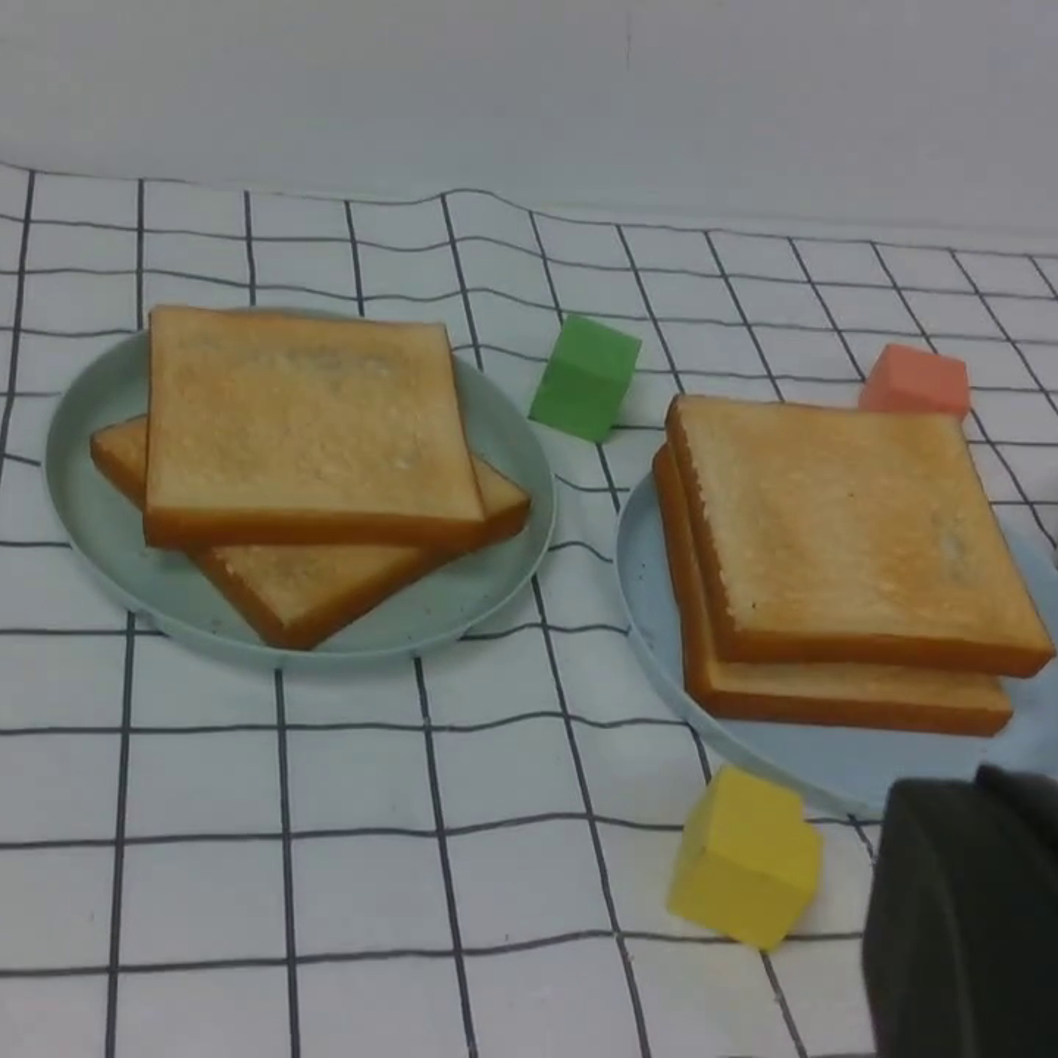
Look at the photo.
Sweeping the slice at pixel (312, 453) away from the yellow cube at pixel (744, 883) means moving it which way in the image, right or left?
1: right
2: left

2

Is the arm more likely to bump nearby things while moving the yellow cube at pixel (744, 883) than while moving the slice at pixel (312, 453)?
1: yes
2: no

2

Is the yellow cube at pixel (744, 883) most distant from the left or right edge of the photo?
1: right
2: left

2

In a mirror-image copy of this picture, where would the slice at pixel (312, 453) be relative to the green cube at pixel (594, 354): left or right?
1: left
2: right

2

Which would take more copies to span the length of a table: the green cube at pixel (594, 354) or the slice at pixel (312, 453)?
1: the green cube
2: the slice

1

